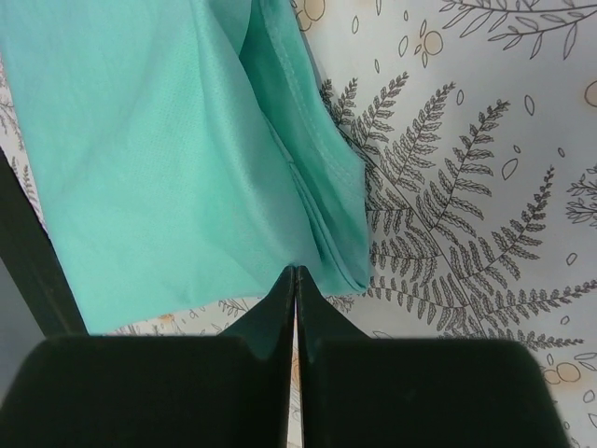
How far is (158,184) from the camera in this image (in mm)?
186

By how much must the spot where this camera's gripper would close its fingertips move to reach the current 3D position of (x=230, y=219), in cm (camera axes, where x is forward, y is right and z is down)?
(2.5, -3.1, -2.3)

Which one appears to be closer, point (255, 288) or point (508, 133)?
point (508, 133)

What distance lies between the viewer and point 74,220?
211 millimetres

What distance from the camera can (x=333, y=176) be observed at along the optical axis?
6.37 inches

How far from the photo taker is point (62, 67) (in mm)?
196

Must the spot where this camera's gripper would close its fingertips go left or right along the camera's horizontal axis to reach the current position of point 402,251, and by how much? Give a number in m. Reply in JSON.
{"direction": "right", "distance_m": 0.048}

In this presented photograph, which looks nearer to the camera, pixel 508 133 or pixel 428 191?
pixel 508 133

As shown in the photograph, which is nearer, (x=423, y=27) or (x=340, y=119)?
(x=423, y=27)

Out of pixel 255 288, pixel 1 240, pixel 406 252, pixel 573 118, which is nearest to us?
pixel 573 118

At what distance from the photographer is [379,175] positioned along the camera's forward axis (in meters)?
0.160

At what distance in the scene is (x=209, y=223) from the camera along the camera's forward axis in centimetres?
18.5

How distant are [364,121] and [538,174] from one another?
69 millimetres

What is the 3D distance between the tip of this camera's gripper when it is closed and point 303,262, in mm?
9

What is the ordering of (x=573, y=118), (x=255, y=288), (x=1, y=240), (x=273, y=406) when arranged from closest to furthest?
(x=273, y=406) → (x=573, y=118) → (x=255, y=288) → (x=1, y=240)

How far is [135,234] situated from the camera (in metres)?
0.202

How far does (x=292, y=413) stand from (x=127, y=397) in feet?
0.158

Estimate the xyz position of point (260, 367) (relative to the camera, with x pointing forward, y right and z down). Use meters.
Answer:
(0.043, -0.004, 0.016)

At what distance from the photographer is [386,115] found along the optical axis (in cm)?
15.0

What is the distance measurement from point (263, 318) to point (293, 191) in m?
0.078

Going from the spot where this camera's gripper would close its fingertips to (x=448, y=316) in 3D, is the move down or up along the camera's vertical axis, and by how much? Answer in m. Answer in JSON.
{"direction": "down", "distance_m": 0.021}

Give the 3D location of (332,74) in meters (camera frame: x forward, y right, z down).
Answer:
(0.156, 0.014, -0.066)

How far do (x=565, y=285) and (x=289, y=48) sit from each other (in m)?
0.145

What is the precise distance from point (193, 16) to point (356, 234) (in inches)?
4.39

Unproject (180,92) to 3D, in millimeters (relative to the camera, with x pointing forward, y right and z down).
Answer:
(160, -52, -59)

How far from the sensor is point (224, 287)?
0.646 feet

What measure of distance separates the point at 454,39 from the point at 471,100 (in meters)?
0.022
